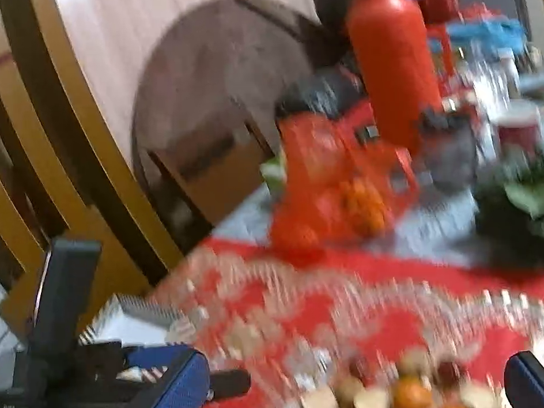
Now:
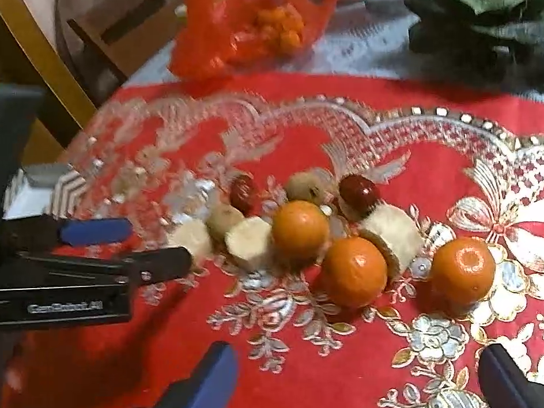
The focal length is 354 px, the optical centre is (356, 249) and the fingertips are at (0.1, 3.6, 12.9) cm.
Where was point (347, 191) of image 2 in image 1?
[444, 371]
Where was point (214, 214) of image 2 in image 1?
[339, 383]
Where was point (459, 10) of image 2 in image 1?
[517, 209]
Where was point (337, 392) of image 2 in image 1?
out of view
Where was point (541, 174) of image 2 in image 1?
out of view
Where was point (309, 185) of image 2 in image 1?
[416, 366]
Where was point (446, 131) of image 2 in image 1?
[510, 312]
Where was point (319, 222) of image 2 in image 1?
[427, 395]
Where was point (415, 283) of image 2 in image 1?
out of view
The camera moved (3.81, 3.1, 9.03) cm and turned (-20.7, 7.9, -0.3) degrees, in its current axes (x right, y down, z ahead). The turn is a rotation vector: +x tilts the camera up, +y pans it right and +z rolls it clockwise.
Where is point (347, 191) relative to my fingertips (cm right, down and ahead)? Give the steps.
Match in image 1: (444, 371)
Lens distortion: too large to triangulate
Depth by eye ≈ 21.2 cm
Right of the camera = (x - centre x) × depth / focal length = (347 - 356) × 21.2 / 354 = -0.5 cm
Down from the camera = (y - centre y) × depth / focal length = (191 - 249) × 21.2 / 354 = -3.5 cm
Offset = (right, down, depth) - fingertips = (-0.5, -3.5, 21.2) - (0.1, 3.6, 12.9) = (-0.6, -7.1, 8.3) cm
Would the fingertips close on that exact spot? no
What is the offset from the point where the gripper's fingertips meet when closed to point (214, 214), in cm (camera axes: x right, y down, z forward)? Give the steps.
Match in image 1: (339, 383)
Lens distortion: too large to triangulate
Depth by eye ≈ 21.7 cm
Right of the camera ≈ -9.3 cm
Down from the camera ≈ -2.3 cm
Offset = (right, down, depth) - fingertips = (-9.3, -2.3, 21.7) - (0.1, 3.6, 12.9) = (-9.4, -5.9, 8.8) cm
Would the fingertips close on that exact spot? no
